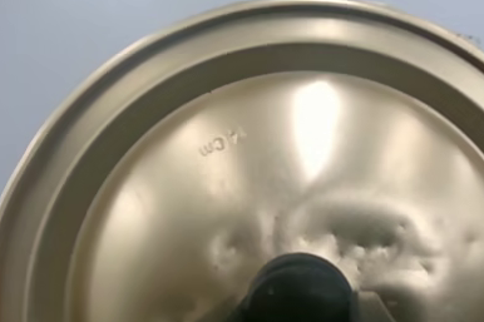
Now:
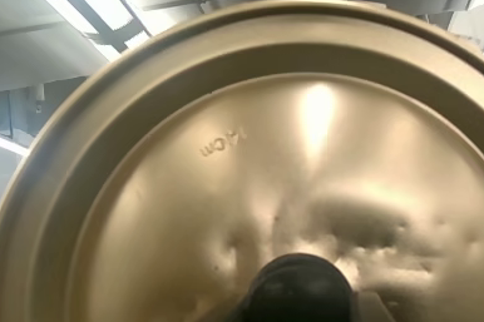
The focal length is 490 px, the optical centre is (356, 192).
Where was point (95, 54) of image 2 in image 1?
out of view
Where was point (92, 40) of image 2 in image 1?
out of view
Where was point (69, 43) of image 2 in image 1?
out of view
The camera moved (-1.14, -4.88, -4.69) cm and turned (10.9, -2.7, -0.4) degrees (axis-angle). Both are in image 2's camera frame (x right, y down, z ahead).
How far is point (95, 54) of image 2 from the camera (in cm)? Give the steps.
In image 1: out of view, so can't triangulate
Estimated depth ~ 243.4 cm
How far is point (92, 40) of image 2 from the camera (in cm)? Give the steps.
In image 1: out of view, so can't triangulate
Estimated depth ~ 201.3 cm
